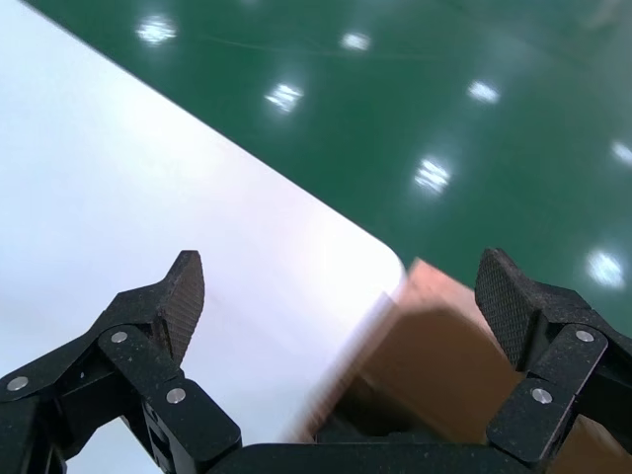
| depth of point [39, 27] (centimeters) | 65.9 |
| measured depth of point [391, 423] (centimeters) | 42.3 |
| depth difference (point [168, 202] farther than point [10, 348]) (centimeters) | 13.2 |
| dist point [223, 296] to point [10, 348] (centimeters) | 21.6 |
| camera depth of point [45, 28] (centimeters) | 66.2 |
| distance from point [268, 256] to point [168, 202] (centimeters) | 14.7 |
| point [223, 296] depth value (centimeters) | 50.3 |
| depth at point [268, 256] (centimeters) | 54.4 |
